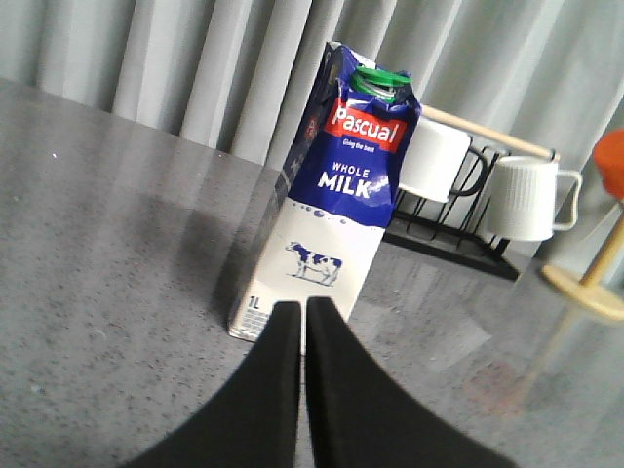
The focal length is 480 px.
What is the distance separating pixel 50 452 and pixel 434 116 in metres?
0.558

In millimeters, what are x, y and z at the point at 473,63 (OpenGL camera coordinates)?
(248, 229, -742)

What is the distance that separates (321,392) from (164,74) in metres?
0.719

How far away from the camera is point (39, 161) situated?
475 millimetres

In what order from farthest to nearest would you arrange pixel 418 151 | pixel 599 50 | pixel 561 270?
pixel 561 270 → pixel 599 50 → pixel 418 151

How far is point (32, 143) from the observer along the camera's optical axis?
51.1 cm

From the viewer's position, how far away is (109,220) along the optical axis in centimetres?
41.1

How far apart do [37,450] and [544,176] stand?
0.587 metres

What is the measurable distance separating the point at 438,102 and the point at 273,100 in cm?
26.5

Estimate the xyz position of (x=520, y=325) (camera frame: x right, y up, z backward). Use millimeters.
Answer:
(226, -123, -524)

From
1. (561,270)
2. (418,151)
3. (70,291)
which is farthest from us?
(561,270)

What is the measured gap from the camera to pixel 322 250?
29.2 centimetres

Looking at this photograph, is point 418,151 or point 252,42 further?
point 252,42

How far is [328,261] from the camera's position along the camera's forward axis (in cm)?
29.6

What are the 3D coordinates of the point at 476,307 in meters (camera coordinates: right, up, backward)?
(0.179, -0.105, -0.526)

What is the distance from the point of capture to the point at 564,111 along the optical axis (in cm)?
73.8

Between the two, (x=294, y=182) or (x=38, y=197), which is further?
(x=38, y=197)

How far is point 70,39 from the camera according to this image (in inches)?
26.87

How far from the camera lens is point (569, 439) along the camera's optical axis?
0.351m

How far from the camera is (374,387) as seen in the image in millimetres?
78

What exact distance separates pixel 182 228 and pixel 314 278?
191 millimetres

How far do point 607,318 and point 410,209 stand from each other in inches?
11.90

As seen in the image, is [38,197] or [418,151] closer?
[38,197]
